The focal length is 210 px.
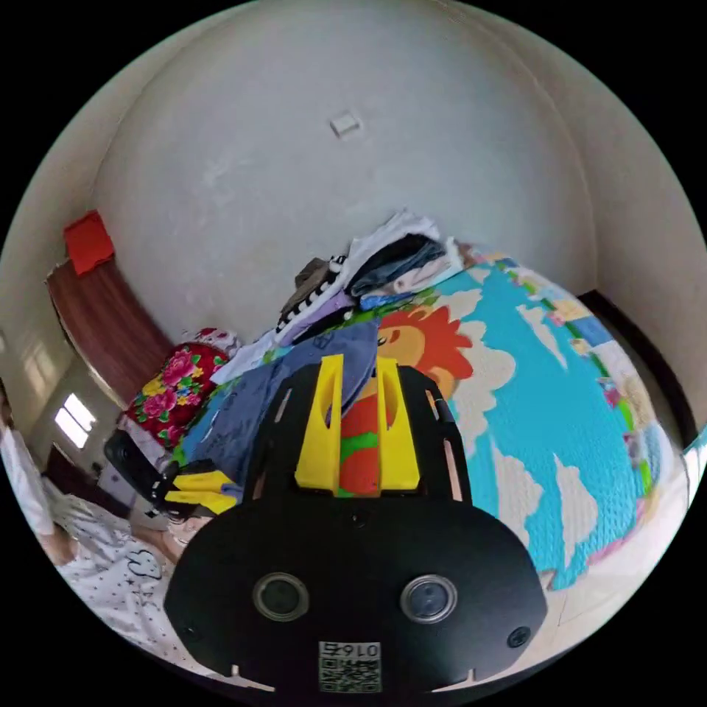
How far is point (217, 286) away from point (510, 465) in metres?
1.405

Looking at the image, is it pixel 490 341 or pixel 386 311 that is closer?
pixel 490 341

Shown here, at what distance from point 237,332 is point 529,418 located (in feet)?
4.803

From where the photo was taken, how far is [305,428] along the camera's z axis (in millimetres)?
75

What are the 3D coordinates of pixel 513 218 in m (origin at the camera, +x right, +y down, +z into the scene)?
(0.649, -0.582, 0.586)

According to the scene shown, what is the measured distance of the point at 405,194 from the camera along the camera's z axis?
0.635m

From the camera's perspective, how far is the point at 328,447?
0.069m

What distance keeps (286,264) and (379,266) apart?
573 millimetres

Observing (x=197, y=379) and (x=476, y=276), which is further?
(x=197, y=379)

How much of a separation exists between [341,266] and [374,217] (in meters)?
0.311

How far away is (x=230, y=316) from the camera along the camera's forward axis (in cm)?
115.6

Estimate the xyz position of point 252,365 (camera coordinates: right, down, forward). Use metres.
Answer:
(-0.459, 0.026, 0.854)

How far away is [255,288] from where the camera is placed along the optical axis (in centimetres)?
100.9

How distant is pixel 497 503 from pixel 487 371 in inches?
6.94

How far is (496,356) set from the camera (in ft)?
0.888

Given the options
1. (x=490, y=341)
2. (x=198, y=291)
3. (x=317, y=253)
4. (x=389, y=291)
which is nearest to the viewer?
(x=490, y=341)

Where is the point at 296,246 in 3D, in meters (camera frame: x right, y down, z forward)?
(-0.272, -0.513, 0.838)

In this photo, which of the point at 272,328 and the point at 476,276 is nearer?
the point at 476,276

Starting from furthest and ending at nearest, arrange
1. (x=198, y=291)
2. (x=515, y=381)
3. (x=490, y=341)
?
(x=198, y=291) → (x=490, y=341) → (x=515, y=381)

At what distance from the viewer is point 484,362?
276 mm

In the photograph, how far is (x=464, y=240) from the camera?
70.7 centimetres

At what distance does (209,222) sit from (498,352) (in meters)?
1.275

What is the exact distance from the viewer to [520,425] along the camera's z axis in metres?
0.186
